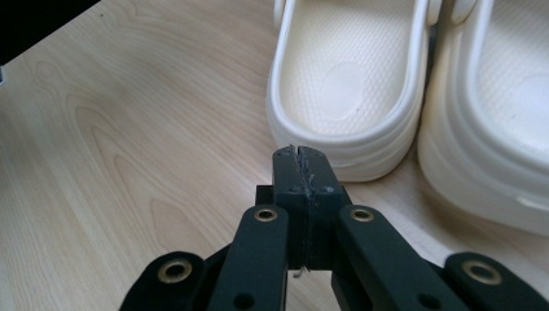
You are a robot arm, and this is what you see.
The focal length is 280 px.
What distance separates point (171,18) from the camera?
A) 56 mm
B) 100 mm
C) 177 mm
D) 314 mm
D
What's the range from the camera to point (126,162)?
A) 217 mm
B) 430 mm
A
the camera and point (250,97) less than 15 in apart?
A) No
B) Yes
B
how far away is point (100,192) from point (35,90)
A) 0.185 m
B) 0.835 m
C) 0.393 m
A
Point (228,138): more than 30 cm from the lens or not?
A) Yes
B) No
B
